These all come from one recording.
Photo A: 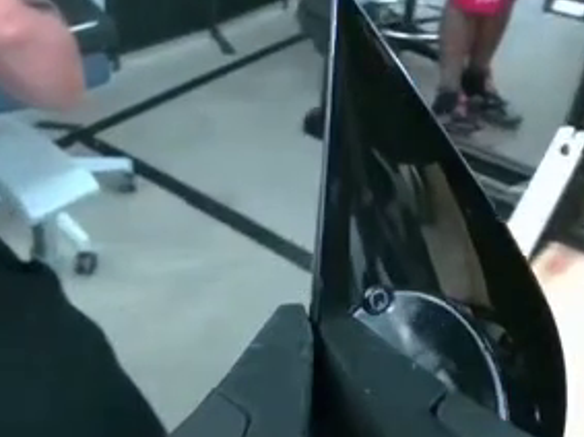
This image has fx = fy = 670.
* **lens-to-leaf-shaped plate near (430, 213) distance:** 0.13 m
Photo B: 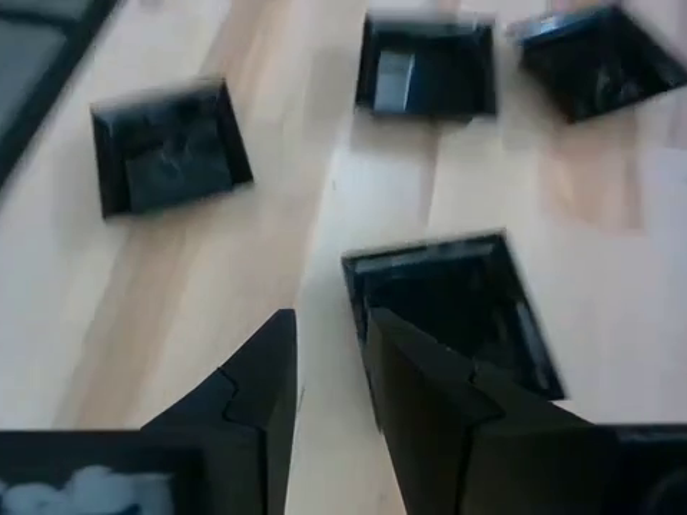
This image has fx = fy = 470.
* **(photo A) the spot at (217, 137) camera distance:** 2.52 m
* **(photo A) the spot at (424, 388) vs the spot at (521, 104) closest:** The spot at (424, 388)
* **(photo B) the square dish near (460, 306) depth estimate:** 0.18 m
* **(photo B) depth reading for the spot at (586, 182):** 0.21 m
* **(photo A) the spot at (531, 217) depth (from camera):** 0.56 m
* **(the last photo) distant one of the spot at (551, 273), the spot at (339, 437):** The spot at (551, 273)
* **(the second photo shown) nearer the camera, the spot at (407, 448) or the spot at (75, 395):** The spot at (407, 448)
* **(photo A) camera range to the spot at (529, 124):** 2.76 m
